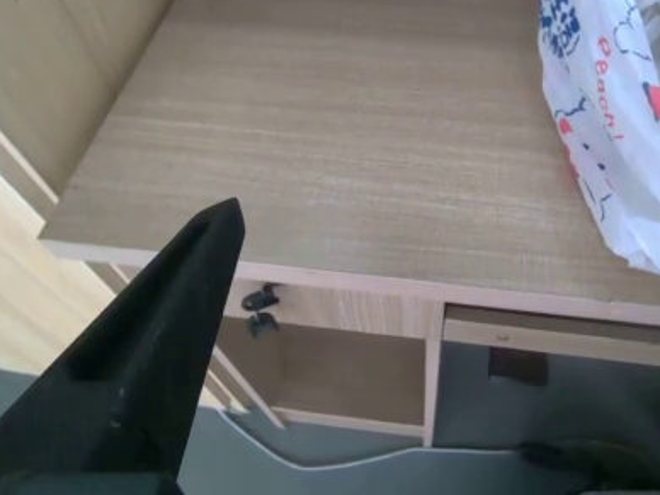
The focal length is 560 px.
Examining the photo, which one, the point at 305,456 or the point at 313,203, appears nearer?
the point at 313,203

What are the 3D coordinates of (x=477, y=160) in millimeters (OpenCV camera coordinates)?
(122, -72, 454)

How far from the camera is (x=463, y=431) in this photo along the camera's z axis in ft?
3.360

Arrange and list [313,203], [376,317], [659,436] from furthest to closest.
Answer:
[659,436]
[376,317]
[313,203]

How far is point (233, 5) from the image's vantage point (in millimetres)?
596

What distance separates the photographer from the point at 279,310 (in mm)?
520

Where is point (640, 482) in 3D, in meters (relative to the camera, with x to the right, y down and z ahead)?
(0.553, 0.421, 0.941)

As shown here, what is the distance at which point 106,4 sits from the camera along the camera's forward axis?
527 millimetres

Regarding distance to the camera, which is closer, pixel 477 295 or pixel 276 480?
pixel 477 295

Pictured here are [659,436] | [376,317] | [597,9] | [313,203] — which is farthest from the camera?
[659,436]

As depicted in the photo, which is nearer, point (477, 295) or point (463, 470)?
point (477, 295)

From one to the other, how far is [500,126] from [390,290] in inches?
7.09

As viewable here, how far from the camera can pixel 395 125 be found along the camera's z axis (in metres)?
0.484

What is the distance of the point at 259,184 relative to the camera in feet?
1.522

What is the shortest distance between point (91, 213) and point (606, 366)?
0.967 meters

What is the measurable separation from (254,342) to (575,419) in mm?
618

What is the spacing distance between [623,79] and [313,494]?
889 mm

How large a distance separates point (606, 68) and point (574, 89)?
2.47 inches

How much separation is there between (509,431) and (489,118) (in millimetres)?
727

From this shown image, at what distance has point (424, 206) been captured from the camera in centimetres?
43.5

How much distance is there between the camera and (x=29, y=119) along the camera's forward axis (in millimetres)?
473

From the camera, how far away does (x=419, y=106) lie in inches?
19.45

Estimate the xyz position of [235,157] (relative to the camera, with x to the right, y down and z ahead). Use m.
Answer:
(-0.076, -0.075, 0.482)
